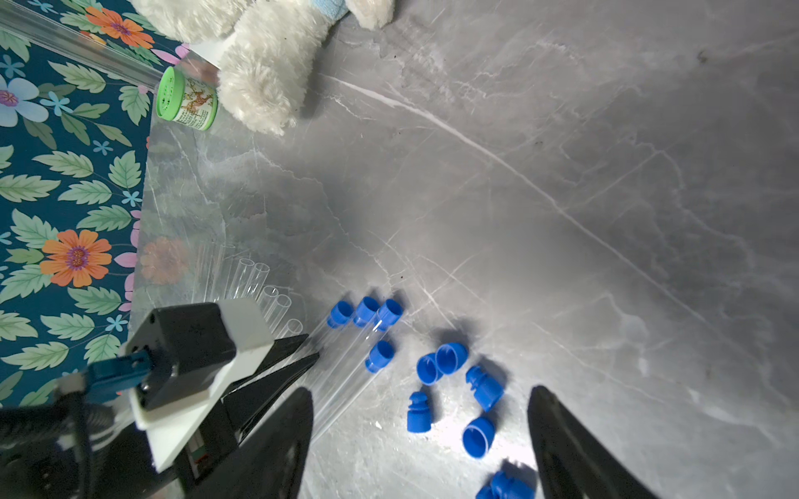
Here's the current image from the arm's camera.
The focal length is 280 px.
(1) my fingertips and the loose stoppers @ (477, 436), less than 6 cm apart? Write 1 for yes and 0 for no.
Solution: 0
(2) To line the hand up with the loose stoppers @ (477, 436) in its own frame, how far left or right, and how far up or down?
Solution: right by 3.6 cm, down by 7.3 cm
